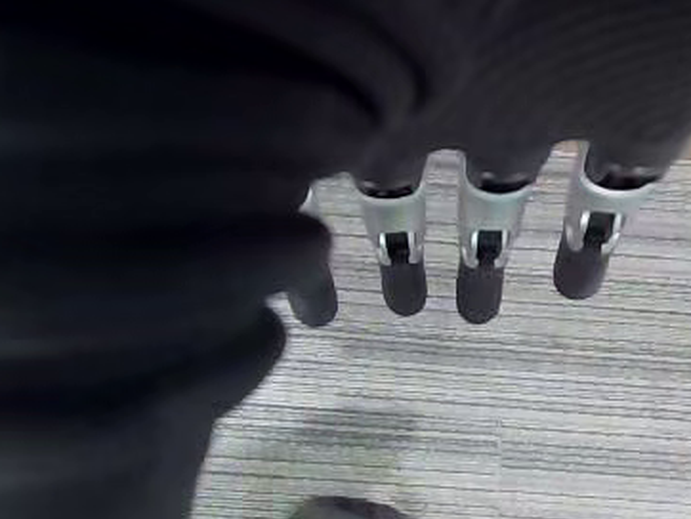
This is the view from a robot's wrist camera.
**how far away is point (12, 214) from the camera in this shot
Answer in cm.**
5.4cm

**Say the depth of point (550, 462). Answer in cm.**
52.4cm

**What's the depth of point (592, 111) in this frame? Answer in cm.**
9.0cm

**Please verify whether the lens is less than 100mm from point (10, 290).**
yep

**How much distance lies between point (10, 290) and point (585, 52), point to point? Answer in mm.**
68mm

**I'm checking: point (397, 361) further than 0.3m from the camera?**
yep

